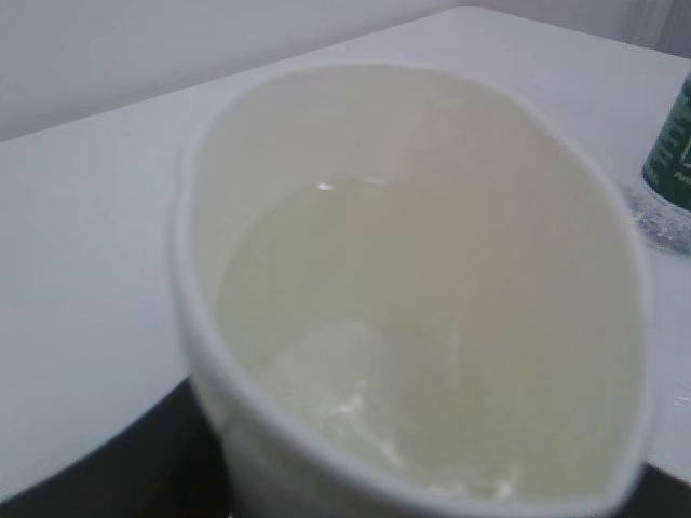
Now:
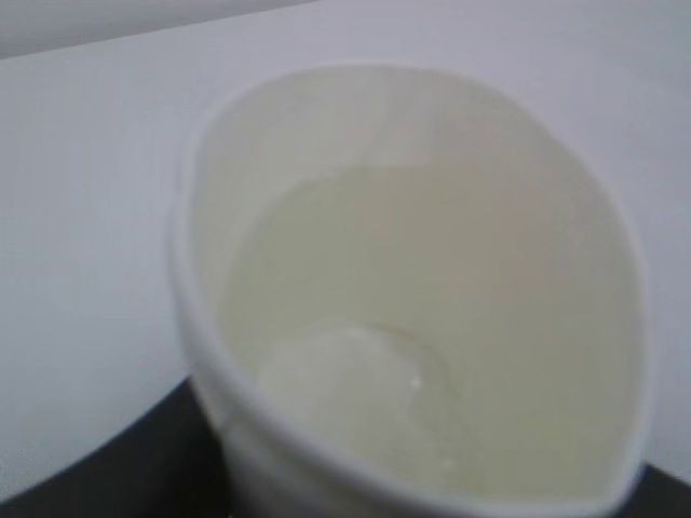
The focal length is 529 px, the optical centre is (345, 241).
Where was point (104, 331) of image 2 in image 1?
out of view
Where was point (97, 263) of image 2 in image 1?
out of view
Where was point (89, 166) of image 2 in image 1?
out of view
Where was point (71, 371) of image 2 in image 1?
out of view
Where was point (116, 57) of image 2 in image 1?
out of view
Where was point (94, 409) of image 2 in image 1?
out of view
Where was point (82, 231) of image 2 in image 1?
out of view
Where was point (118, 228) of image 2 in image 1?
out of view
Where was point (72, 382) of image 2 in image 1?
out of view
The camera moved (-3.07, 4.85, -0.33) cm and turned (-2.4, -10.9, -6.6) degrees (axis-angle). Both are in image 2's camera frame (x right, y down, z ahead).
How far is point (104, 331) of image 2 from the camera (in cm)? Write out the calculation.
Match in image 1: out of view, so can't triangulate
Estimated depth ≈ 15.2 cm
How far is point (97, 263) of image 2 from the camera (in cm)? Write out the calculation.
Match in image 1: out of view, so can't triangulate
Estimated depth ≈ 17.4 cm
